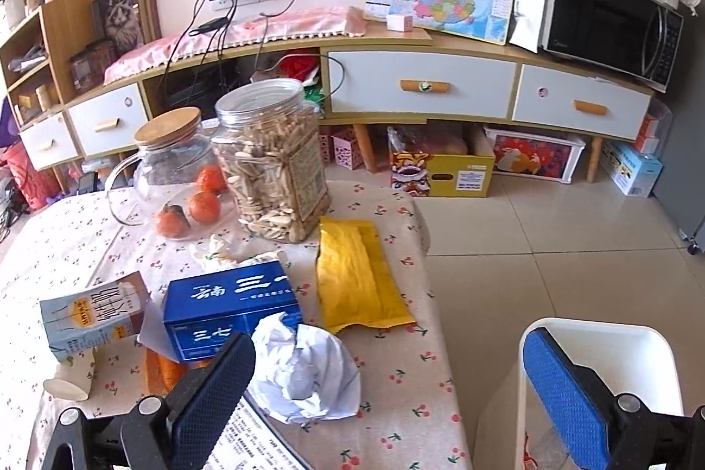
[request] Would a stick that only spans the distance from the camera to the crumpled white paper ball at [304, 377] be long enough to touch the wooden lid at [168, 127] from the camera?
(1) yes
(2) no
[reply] 2
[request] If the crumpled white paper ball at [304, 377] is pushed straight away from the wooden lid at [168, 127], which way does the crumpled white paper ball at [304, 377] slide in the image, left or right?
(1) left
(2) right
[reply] 2
